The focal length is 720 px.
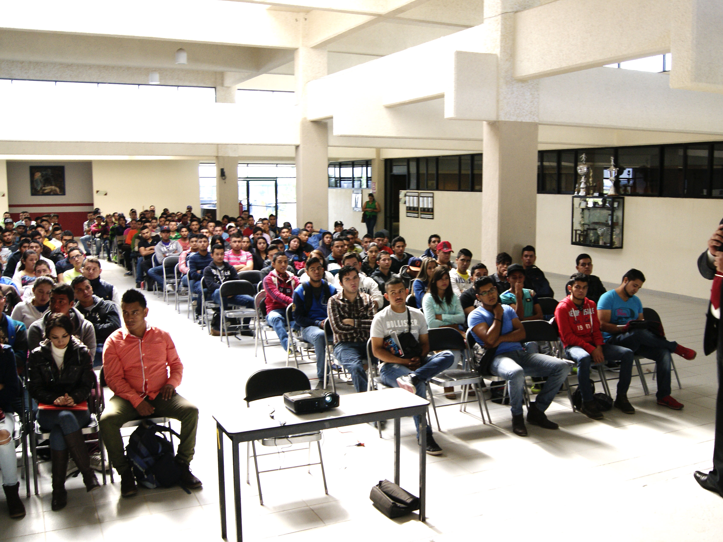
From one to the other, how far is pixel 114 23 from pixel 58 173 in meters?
13.1

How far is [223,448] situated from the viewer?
4.75 meters

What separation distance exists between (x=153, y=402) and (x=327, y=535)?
160cm

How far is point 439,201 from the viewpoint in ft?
66.7

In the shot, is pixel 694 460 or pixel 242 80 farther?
pixel 242 80

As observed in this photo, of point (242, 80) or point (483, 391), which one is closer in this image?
point (483, 391)

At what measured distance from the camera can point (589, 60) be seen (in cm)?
729

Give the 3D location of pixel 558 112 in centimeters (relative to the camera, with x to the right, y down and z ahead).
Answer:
(248, -199, 895)

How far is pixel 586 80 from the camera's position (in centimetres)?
904

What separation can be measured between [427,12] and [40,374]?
32.3 feet

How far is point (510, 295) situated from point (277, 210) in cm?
2400

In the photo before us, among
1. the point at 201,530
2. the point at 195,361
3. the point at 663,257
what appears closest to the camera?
the point at 201,530

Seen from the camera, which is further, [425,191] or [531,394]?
[425,191]

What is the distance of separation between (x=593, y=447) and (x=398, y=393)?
192 centimetres

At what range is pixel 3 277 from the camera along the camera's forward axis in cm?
905

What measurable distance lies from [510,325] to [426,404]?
6.91ft

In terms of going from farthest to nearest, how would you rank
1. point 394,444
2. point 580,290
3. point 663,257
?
point 663,257
point 580,290
point 394,444

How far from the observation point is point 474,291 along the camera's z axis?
719 centimetres

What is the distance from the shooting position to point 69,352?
195 inches

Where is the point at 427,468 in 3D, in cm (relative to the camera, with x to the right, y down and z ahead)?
(48, 142, 510)

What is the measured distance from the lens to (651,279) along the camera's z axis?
1322 centimetres

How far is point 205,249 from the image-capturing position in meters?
11.1

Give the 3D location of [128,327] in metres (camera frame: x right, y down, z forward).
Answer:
(-1.62, 0.40, 5.08)
